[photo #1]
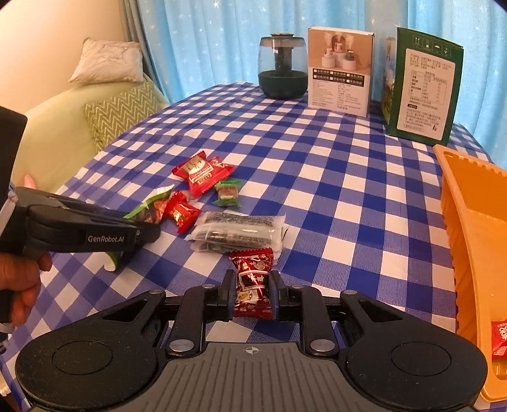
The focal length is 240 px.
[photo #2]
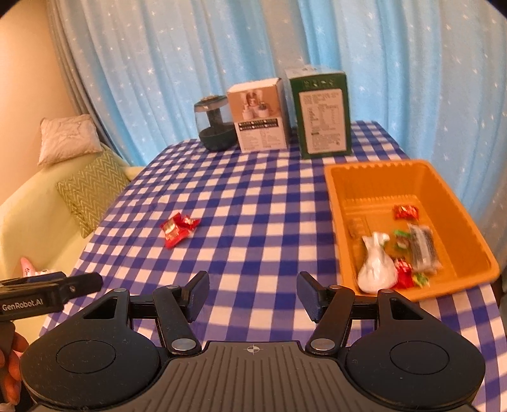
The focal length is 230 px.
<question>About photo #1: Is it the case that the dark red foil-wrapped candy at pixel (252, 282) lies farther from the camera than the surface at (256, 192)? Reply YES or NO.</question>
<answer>NO.</answer>
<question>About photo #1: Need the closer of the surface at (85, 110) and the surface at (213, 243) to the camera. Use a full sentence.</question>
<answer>Of the surface at (85, 110) and the surface at (213, 243), the camera is closer to the surface at (213, 243).</answer>
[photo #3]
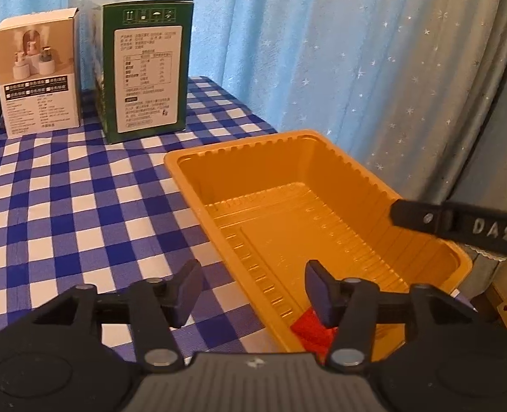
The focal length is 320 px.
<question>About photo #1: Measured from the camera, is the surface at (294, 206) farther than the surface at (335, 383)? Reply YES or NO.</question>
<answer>YES.</answer>
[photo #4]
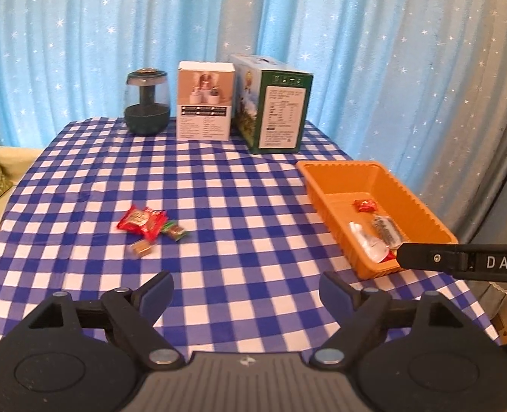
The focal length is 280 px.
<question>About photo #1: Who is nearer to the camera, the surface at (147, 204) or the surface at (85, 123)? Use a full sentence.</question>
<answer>Measured from the camera, the closer of the surface at (147, 204) and the surface at (85, 123) is the surface at (147, 204).</answer>
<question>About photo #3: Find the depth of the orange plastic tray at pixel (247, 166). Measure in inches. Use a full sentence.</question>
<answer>The orange plastic tray at pixel (247, 166) is at a depth of 14.7 inches.</answer>
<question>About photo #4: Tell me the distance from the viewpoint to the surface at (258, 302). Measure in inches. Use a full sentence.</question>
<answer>Looking through the camera, the surface at (258, 302) is about 13.7 inches away.</answer>
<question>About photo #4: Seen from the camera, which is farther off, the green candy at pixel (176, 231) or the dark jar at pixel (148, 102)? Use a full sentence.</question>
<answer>Looking at the green candy at pixel (176, 231) and the dark jar at pixel (148, 102), the one further back is the dark jar.</answer>
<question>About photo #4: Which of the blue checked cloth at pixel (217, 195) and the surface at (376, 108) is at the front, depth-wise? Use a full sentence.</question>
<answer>Of the blue checked cloth at pixel (217, 195) and the surface at (376, 108), the camera is closer to the blue checked cloth at pixel (217, 195).</answer>
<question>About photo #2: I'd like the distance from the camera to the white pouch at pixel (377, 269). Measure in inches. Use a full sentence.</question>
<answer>The white pouch at pixel (377, 269) lies at roughly 10.3 inches from the camera.</answer>
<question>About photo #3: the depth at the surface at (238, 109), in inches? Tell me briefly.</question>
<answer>The surface at (238, 109) is at a depth of 22.3 inches.</answer>
